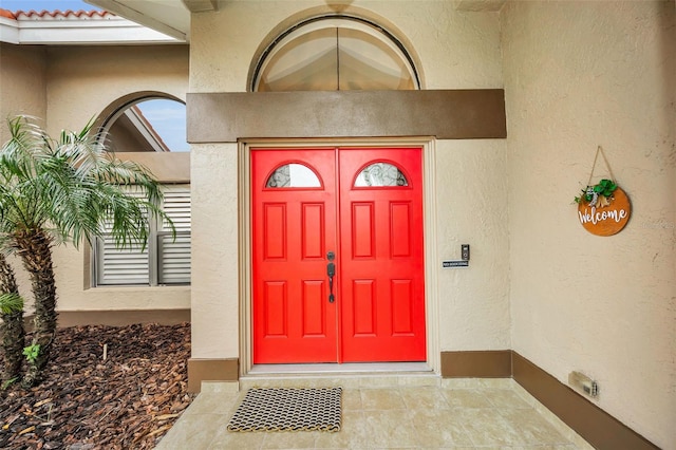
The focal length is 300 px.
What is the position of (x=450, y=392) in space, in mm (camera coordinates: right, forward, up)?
(1068, 2871, -1590)

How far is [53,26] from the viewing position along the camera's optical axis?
415 centimetres

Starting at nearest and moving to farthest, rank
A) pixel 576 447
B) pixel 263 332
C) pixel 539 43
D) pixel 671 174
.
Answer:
pixel 671 174
pixel 576 447
pixel 539 43
pixel 263 332

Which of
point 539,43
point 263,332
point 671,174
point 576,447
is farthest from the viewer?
point 263,332

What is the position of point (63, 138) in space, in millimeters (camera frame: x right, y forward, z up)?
(-2592, 2859, 814)

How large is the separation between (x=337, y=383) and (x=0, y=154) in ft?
11.8

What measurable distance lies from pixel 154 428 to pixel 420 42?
4218mm

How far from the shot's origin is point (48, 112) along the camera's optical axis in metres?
4.46

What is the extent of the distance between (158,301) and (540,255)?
4784 millimetres

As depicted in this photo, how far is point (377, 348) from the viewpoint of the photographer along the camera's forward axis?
3184mm

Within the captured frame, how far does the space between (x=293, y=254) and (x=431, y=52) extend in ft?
8.24

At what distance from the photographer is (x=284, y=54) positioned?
331 centimetres

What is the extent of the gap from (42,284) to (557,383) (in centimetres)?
469

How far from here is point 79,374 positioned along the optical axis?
3.14m

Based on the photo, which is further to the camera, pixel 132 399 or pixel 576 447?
pixel 132 399

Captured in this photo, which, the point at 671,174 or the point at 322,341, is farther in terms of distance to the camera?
the point at 322,341

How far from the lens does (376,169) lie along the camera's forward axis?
128 inches

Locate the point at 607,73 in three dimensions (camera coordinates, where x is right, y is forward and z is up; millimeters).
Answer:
(1761, 1973, 989)

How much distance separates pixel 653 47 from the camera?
5.62 feet

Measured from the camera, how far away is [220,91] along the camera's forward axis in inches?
120

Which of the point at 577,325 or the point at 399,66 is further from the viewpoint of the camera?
the point at 399,66

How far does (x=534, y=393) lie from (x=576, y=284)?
1097mm

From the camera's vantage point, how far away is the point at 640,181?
177cm
